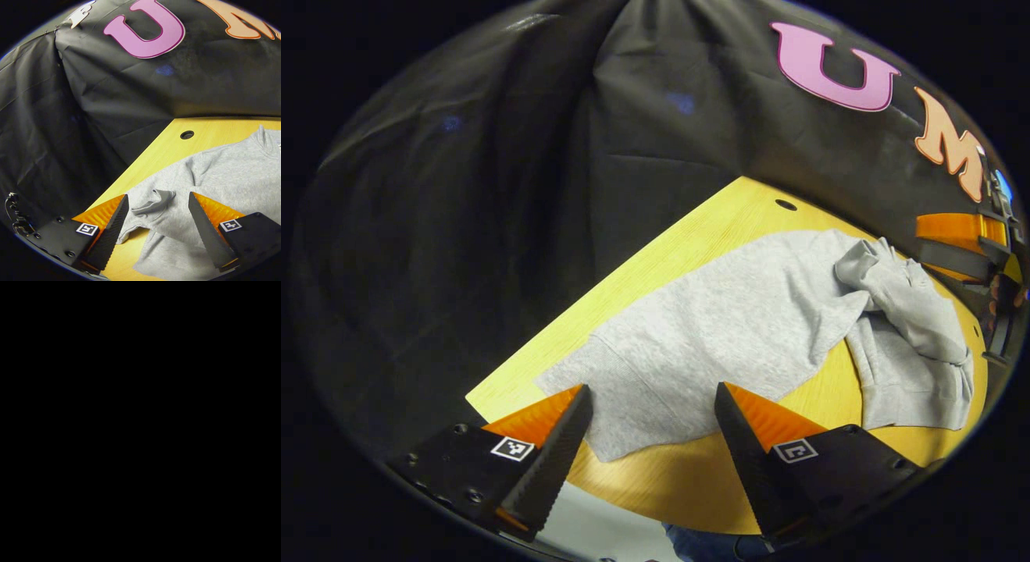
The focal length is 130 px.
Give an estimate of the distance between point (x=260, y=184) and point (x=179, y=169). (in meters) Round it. 0.20 metres
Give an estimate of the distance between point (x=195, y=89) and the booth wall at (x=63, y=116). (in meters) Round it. 0.67 metres
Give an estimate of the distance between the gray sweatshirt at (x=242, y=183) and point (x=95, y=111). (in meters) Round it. 0.67 metres
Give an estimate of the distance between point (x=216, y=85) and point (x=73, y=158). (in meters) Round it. 0.77 metres
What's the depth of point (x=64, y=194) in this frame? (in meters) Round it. 0.58 metres
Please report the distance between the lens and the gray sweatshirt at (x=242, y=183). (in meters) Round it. 0.17 metres
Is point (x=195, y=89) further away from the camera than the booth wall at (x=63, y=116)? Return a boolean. false
